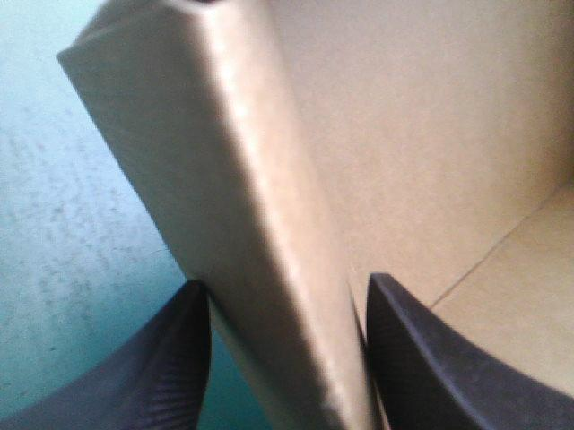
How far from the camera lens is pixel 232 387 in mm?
316

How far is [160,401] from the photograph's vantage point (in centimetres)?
7.5

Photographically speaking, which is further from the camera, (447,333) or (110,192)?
(110,192)

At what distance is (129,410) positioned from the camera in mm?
64

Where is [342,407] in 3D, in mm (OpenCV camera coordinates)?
(12, 45, 95)

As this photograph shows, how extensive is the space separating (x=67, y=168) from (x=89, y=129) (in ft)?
0.13

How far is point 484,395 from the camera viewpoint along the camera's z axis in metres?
0.07

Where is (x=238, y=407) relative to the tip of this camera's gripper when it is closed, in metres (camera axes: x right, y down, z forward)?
(-0.033, 0.118, 0.192)

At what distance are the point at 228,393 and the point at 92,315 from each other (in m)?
0.11

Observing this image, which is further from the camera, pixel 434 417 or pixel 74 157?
pixel 74 157

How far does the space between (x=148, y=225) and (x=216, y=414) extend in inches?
5.65

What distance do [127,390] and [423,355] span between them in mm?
49

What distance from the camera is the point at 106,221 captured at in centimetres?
32.8

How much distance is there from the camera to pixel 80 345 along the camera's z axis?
289 mm

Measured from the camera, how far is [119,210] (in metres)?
0.34

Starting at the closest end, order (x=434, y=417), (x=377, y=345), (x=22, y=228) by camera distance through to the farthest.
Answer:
(x=434, y=417) → (x=377, y=345) → (x=22, y=228)

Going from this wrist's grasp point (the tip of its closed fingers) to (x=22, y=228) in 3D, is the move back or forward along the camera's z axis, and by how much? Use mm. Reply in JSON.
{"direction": "forward", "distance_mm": 183}

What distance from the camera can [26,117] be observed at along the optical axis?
33.5 cm

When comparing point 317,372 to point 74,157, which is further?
point 74,157

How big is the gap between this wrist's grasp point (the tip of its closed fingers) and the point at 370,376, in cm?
2.6

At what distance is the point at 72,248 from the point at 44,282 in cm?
2.8

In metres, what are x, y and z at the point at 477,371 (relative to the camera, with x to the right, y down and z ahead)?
(0.031, 0.029, 0.072)

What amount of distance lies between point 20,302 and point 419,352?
0.28 m

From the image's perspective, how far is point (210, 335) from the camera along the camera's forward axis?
0.372 ft

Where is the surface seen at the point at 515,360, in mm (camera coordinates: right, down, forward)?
(101, 73, 196)

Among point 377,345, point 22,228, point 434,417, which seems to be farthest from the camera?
point 22,228

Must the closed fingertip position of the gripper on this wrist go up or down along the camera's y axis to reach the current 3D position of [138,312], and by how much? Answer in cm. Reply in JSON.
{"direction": "down", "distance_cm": 5.2}
